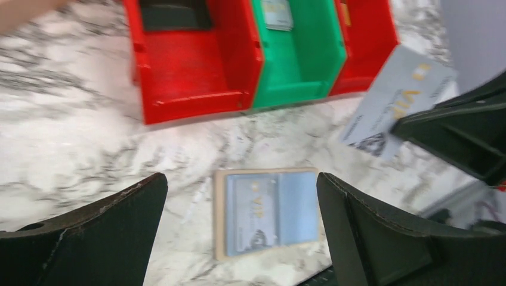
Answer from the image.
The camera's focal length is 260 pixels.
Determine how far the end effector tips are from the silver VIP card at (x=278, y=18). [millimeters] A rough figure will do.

approximately 292 millimeters

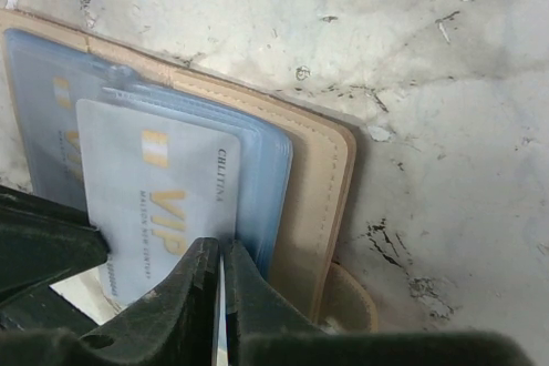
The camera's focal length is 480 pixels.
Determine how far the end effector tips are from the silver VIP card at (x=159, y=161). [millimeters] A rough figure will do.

approximately 33 millimeters

